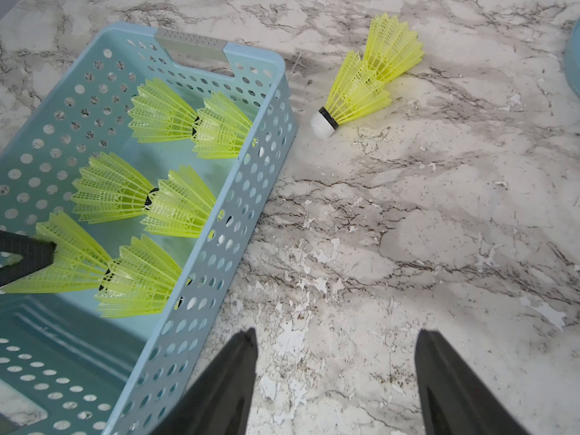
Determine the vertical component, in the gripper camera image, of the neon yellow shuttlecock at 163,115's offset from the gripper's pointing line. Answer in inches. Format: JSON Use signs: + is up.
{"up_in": 0.7}
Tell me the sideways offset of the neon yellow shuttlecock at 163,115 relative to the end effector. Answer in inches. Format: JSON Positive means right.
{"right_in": -6.5}
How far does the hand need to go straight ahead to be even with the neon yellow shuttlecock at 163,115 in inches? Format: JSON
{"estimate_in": 8.8}
